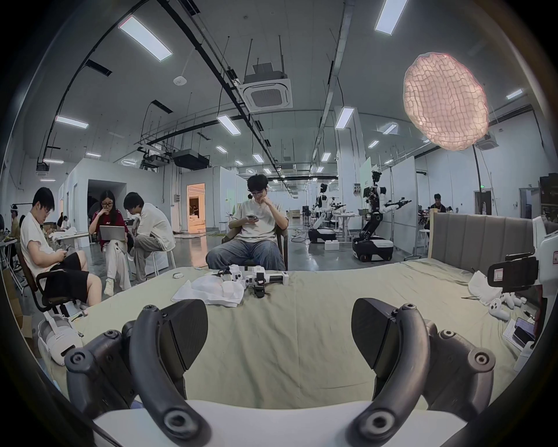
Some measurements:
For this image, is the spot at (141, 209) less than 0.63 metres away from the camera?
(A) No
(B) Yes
(A) No

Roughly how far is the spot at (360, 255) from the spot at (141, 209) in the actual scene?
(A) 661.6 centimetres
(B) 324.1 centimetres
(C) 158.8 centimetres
(B) 324.1 centimetres

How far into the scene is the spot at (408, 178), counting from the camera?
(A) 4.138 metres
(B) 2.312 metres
(B) 2.312 metres

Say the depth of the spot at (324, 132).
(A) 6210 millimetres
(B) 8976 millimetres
(A) 6210 millimetres

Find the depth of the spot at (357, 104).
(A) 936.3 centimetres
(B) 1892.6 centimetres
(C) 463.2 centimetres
(C) 463.2 centimetres

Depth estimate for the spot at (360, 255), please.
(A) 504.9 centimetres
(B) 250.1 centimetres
(B) 250.1 centimetres

